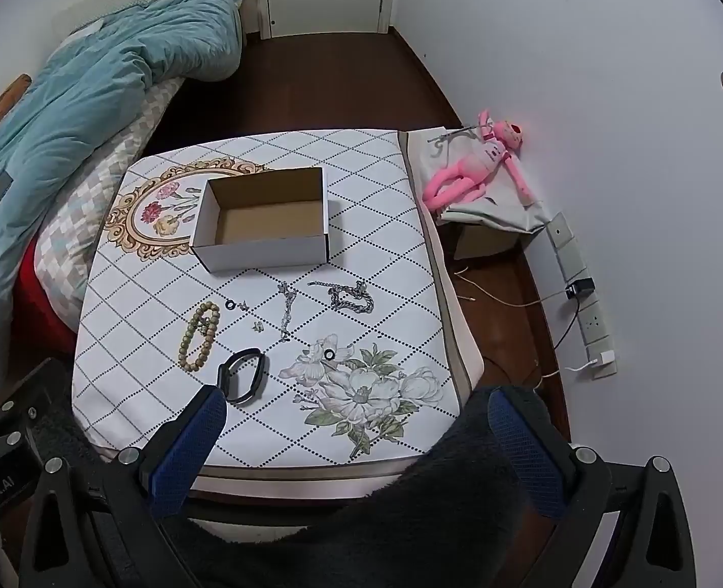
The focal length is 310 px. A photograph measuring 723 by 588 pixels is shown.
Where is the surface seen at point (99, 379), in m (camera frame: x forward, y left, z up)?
(0.331, 0.390, -0.126)

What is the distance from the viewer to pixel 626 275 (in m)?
0.499

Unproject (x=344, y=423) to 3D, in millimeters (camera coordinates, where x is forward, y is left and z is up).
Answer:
(351, 20, -154)

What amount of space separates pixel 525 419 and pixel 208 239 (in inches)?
17.28

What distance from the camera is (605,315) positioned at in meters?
0.575

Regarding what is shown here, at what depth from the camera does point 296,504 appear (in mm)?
320

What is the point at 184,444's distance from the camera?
2.92 inches

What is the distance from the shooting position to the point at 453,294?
469 mm

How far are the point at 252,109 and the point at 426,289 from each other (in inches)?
52.37

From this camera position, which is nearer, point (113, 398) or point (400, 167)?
point (113, 398)

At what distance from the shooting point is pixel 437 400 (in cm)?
36.6

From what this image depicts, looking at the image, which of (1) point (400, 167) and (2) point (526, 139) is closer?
(1) point (400, 167)

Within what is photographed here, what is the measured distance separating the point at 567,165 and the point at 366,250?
609mm

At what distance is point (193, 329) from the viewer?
377 mm

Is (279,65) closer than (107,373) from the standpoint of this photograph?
No

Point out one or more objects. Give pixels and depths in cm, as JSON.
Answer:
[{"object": "pink plush toy", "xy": [476, 171], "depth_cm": 83.7}]

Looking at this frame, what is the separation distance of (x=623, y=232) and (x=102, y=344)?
99.3 cm

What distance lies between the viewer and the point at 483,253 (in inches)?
34.96
